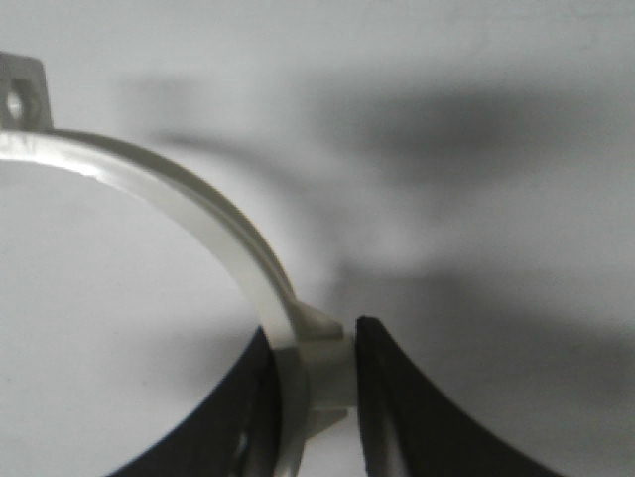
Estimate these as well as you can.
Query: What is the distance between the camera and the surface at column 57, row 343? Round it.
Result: 16 centimeters
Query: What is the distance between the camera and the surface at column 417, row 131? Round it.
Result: 14 centimeters
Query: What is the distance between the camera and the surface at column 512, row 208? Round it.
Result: 15 centimeters
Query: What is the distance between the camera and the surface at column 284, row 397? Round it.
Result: 8 centimeters
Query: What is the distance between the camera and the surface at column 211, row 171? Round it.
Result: 15 centimeters
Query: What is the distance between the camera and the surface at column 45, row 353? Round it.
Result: 16 centimeters
